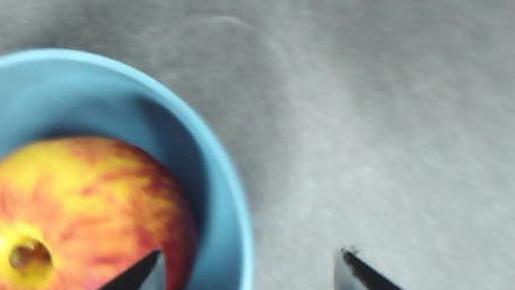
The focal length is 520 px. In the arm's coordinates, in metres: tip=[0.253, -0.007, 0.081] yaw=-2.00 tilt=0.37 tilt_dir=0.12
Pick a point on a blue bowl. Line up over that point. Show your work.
Blue bowl: pixel (223, 235)
Going straight down, the gripper lands at: (290, 217)
Error right in the image ~ -0.018 m
Error up in the image ~ -0.002 m
Image right, in the arm's axes = (cos(yaw), sin(yaw)) = (cos(-2.00), sin(-2.00)) = (-0.416, -0.909)
Image up, in the arm's axes = (-sin(yaw), cos(yaw)) = (0.909, -0.416)
Move = error right * image right + error up * image up = -0.018 * (-0.416, -0.909) + (-0.002) * (0.909, -0.416) = (0.006, 0.017) m
New position = tip + move = (0.253, -0.007) + (0.006, 0.017) = (0.259, 0.010) m
Length of the move = sqrt(0.006**2 + 0.017**2) = 0.018 m
Lined up already (within 0.02 m)? 0.018 < 0.02, so yes
